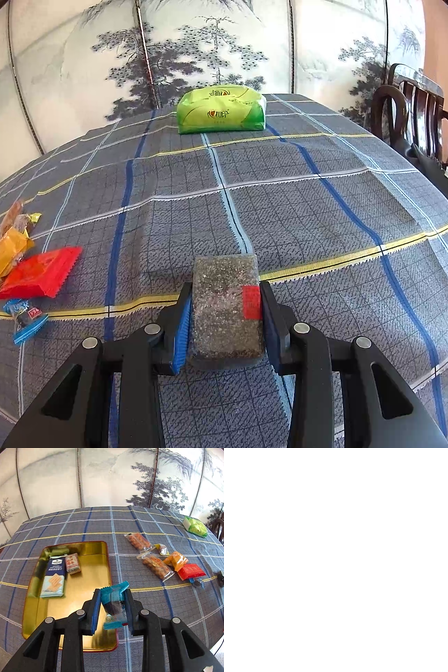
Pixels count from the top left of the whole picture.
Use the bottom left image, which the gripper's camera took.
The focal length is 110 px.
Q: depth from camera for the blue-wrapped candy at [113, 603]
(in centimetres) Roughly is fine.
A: 10 centimetres
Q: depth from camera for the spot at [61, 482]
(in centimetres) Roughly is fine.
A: 52 centimetres
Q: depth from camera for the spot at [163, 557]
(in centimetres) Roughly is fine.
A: 30 centimetres
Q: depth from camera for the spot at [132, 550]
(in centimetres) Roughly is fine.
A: 31 centimetres
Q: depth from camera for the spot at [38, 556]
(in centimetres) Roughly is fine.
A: 29 centimetres
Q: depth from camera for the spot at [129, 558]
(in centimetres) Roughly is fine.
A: 29 centimetres
